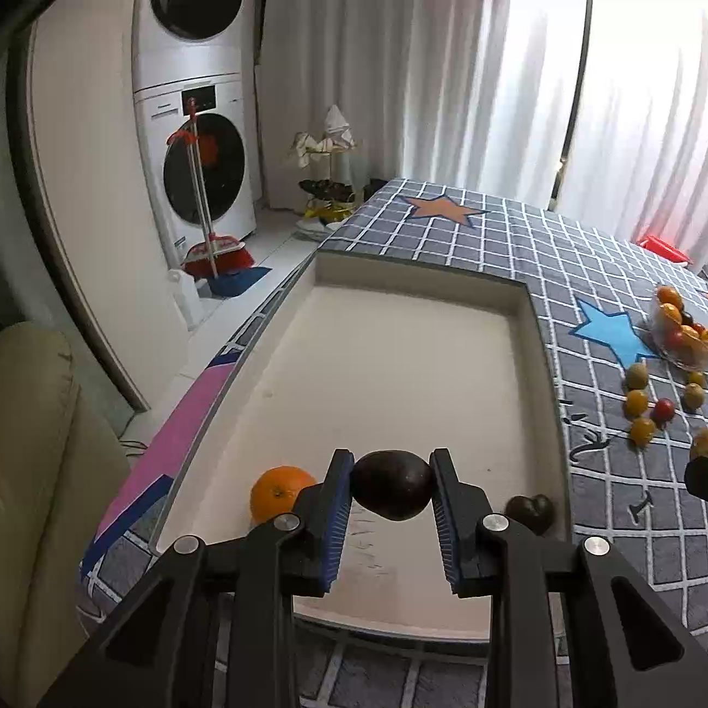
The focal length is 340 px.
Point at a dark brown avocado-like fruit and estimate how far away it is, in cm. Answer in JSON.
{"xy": [392, 484], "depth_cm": 10.1}
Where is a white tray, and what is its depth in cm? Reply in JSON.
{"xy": [420, 278], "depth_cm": 30.4}
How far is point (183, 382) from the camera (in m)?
0.906
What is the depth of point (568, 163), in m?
1.175
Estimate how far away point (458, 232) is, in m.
0.440
